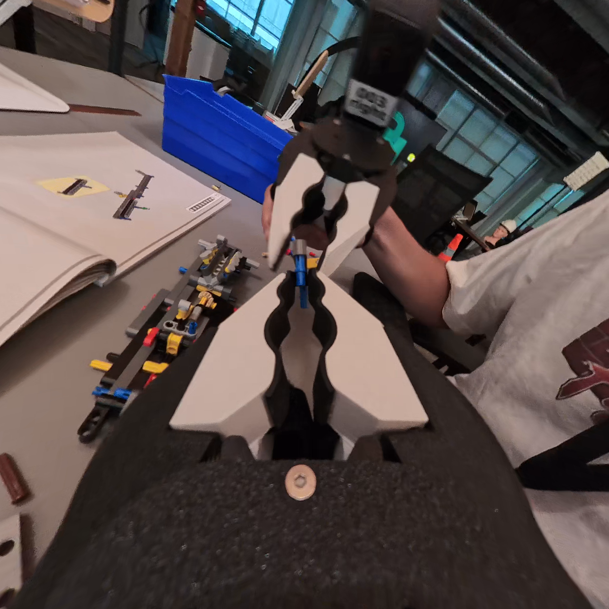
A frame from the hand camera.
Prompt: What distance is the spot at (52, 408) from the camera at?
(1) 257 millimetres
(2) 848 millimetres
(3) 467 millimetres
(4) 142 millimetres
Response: (4)

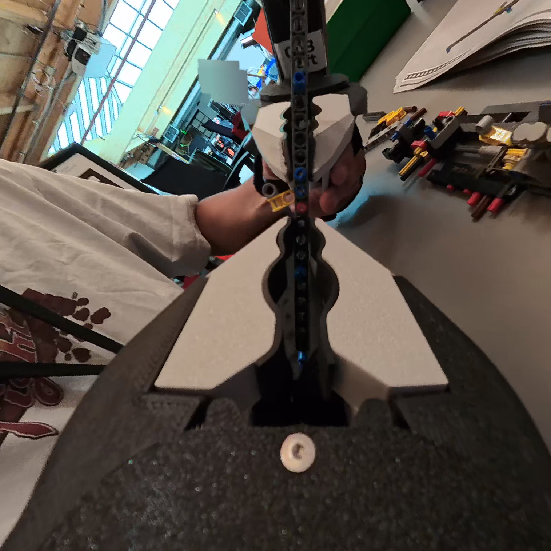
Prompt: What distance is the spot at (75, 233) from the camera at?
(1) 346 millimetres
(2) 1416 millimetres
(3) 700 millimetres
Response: (1)

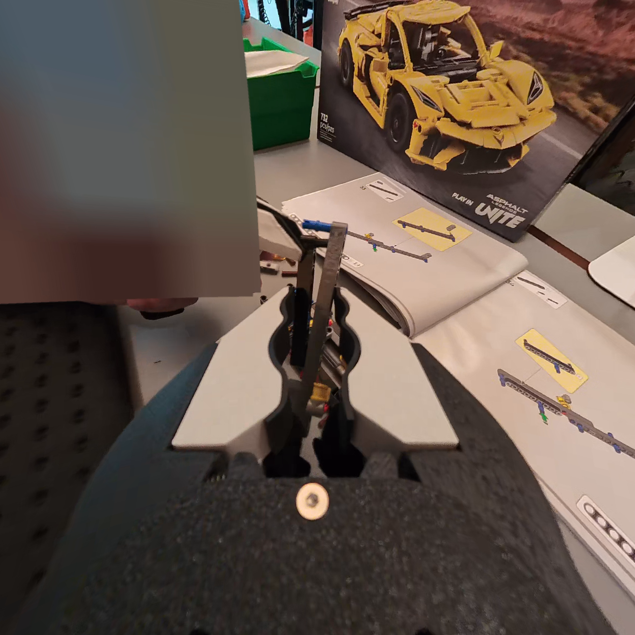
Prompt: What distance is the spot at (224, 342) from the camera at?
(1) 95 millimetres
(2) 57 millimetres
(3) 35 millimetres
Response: (1)

